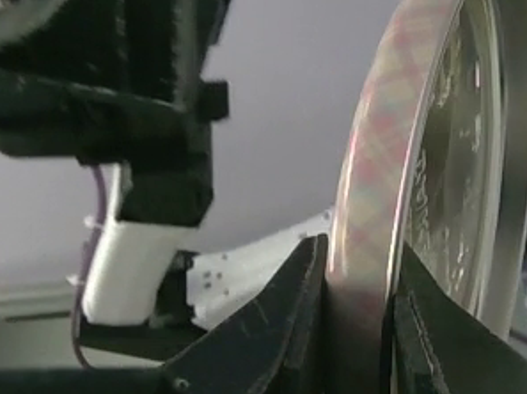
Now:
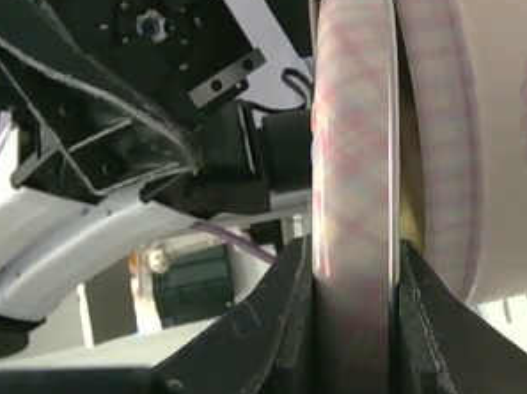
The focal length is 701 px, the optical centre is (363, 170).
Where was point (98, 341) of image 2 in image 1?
hidden
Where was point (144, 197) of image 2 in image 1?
hidden
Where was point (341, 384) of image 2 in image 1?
moved
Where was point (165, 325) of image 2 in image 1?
hidden
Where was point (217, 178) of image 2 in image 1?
hidden
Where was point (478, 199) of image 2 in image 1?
out of view
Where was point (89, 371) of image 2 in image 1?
on the gripper
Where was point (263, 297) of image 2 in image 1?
on the gripper
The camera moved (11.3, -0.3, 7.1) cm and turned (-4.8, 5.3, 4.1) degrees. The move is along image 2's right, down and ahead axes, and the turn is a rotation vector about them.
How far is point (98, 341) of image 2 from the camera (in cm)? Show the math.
Same point in image 1: hidden, so can't triangulate
Estimated depth ≈ 123.6 cm
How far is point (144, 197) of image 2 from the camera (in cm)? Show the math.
Same point in image 1: hidden, so can't triangulate
Estimated depth ≈ 49.8 cm
